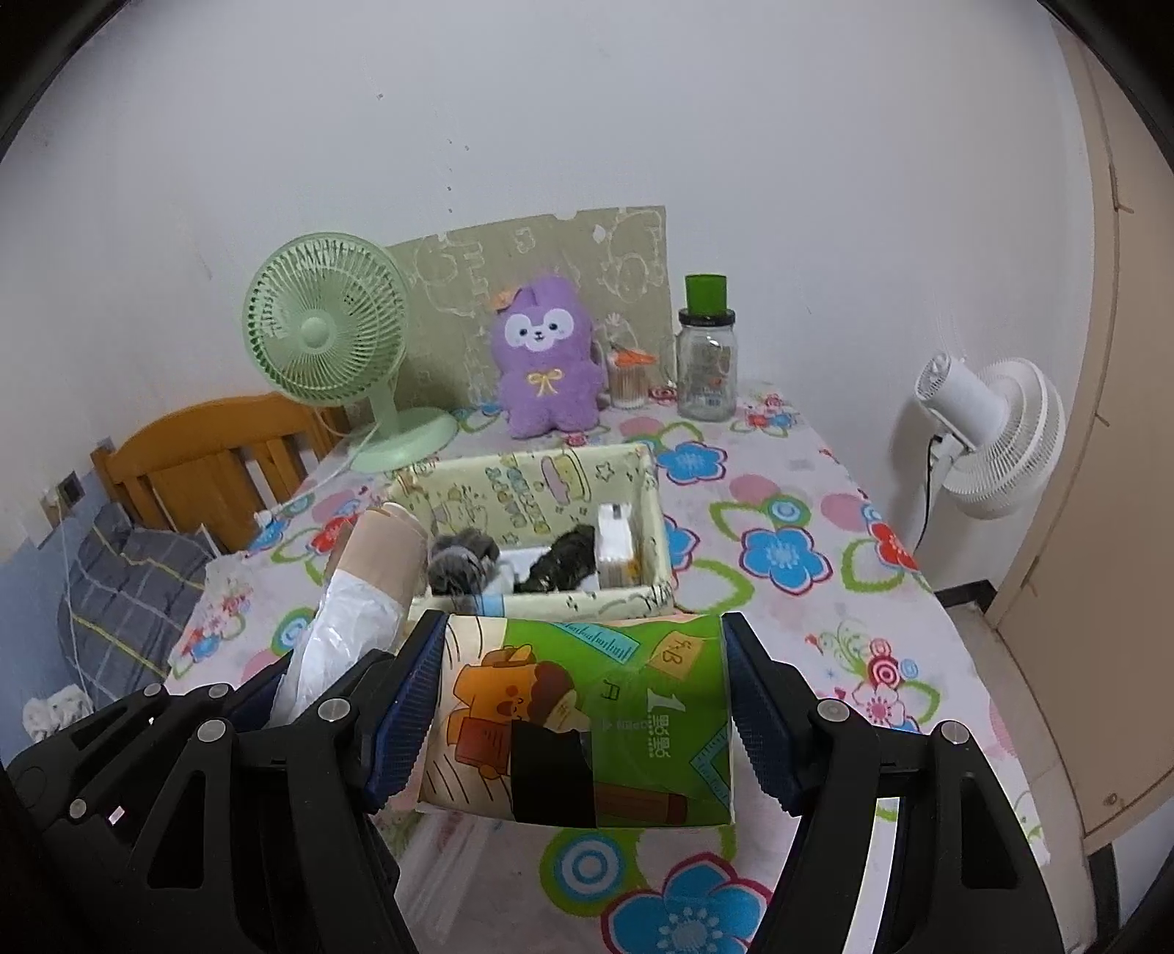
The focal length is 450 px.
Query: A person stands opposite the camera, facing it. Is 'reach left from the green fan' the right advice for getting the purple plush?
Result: yes
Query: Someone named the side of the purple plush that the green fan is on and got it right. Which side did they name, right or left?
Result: left
